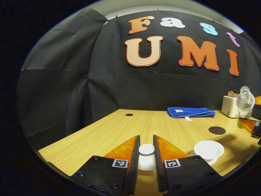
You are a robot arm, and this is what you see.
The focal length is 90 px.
Prompt: Find the distance between point <90, 59> and the camera. Give it in inches.
Response: 25.2 inches

Prompt: The table at <113, 133> closer than 25 inches to the lens? (Y/N)
Response: Y

Prompt: Out of point <167, 91> and point <152, 154>, which one is the farther away?
Response: point <167, 91>

Prompt: Is the lid at <146, 156> more in the foreground than point <75, 77>? (Y/N)
Response: Y

Prompt: Point <208, 118> — depth? Give it in inches.
Response: 14.9 inches

Prompt: Can you measure the lid at <146, 156> to the table at <113, 133>? Give it in inches.
Response: 11.5 inches

Prompt: Which sits in front relative to the camera, point <93, 141> or point <115, 98>?
Response: point <93, 141>

Prompt: Find the distance between point <90, 59> and point <167, 91>. Give it in inches.
Response: 28.5 inches

